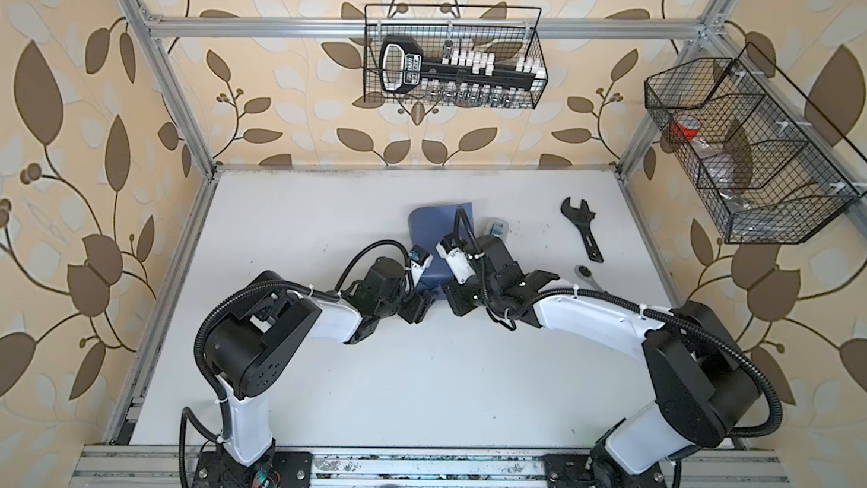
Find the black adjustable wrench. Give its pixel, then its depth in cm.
(582, 216), 110.7 cm
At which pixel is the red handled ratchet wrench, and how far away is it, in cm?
(581, 270), 100.3 cm
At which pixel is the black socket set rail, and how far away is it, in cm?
(404, 66), 85.1 cm
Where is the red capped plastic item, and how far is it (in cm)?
(685, 123), 89.5 cm
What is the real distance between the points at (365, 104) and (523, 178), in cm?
48.1
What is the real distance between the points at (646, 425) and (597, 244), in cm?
56.4
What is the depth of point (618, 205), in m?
1.149
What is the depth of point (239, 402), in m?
0.514
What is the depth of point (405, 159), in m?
1.248
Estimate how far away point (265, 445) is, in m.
0.648
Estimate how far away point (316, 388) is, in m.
0.977
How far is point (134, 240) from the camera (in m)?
0.938
